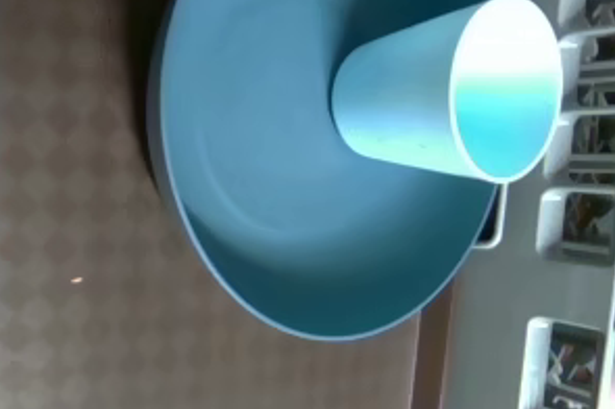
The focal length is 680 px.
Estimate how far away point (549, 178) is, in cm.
36.1
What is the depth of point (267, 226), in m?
0.333
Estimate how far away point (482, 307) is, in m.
0.395
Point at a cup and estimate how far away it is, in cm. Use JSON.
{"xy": [449, 88], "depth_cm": 26.5}
